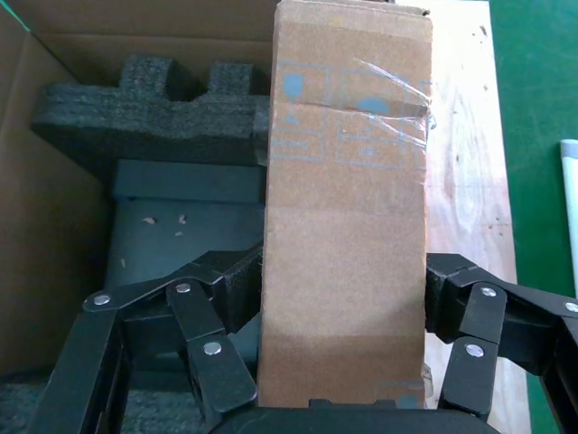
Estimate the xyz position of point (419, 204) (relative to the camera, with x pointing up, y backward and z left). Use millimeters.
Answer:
(4, -122, -41)

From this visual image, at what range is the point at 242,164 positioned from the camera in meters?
0.439

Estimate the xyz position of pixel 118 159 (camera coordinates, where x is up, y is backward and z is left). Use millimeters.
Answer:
(64, -448, 188)

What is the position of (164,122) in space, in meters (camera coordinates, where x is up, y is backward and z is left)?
(0.089, -0.380, 0.117)

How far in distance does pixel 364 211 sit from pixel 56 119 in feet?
1.222

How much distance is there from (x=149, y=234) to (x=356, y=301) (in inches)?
15.11

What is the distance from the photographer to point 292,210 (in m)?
0.120

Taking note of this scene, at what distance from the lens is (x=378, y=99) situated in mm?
123

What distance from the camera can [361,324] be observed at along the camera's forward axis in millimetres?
118

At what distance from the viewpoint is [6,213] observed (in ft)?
1.189

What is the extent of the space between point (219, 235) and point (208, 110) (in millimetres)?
147

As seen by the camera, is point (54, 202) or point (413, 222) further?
point (54, 202)

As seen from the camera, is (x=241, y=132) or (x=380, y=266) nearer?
(x=380, y=266)

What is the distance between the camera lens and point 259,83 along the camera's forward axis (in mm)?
393

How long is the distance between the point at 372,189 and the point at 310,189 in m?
0.019

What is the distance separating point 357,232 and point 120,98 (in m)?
0.342

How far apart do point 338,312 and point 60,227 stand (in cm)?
39.6

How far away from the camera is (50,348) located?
40.5 cm

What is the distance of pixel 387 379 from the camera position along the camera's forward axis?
117 mm

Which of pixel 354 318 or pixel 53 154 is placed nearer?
pixel 354 318

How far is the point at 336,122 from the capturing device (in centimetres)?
12.2
